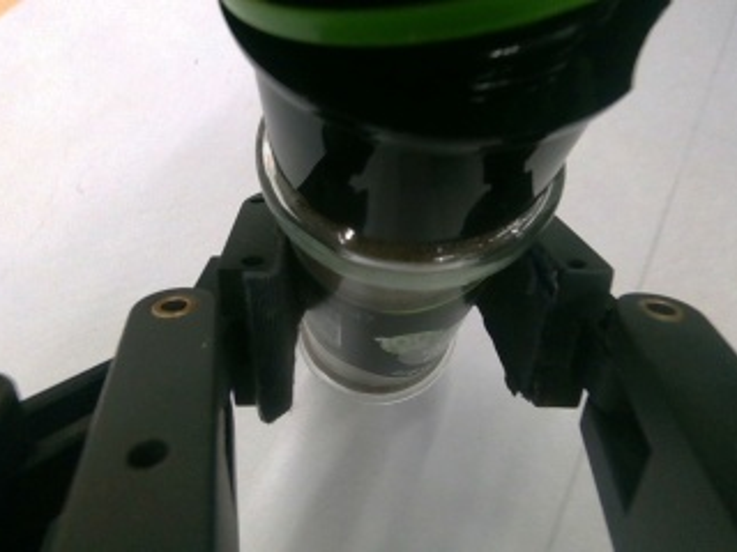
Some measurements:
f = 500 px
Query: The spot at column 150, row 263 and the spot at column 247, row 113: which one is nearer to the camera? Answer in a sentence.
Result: Of the spot at column 247, row 113 and the spot at column 150, row 263, the one nearer the lens is the spot at column 150, row 263.
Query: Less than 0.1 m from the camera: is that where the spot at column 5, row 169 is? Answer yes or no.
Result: no
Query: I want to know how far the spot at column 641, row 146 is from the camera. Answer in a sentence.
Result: The picture puts the spot at column 641, row 146 at a depth of 0.200 m.
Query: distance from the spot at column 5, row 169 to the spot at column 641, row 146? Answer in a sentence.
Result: The spot at column 5, row 169 and the spot at column 641, row 146 are 0.247 m apart.
